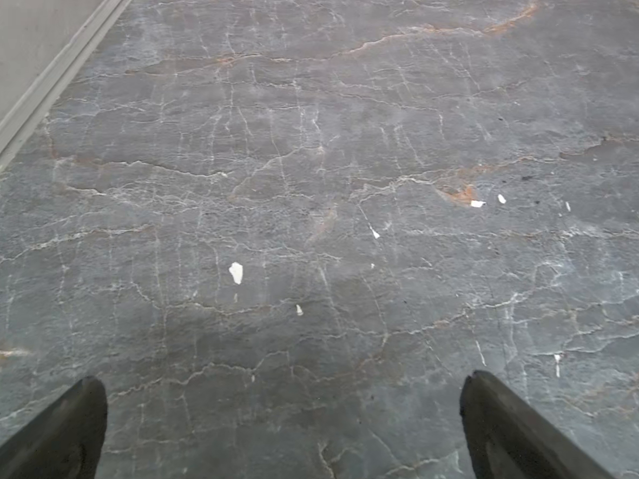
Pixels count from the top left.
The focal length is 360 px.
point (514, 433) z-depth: 8.3 cm
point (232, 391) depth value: 14.9 cm
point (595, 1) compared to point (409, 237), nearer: point (409, 237)
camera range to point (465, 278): 18.0 cm
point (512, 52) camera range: 26.7 cm
